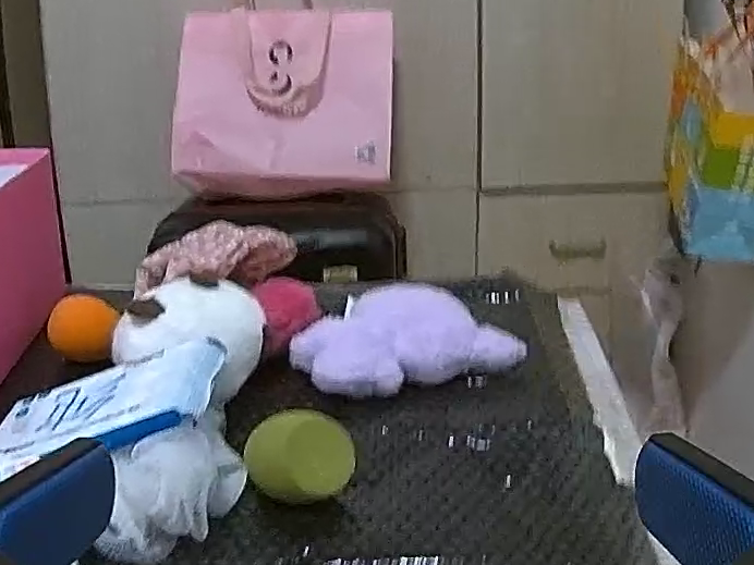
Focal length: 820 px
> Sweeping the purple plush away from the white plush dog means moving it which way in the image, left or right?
right
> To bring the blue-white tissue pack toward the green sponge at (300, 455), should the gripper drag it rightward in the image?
yes
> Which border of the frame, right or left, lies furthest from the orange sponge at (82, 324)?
right
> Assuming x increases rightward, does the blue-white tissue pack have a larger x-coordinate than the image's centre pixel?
no
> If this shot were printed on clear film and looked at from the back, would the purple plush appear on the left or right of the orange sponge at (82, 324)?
left
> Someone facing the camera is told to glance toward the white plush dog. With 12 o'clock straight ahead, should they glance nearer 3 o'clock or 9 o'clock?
3 o'clock
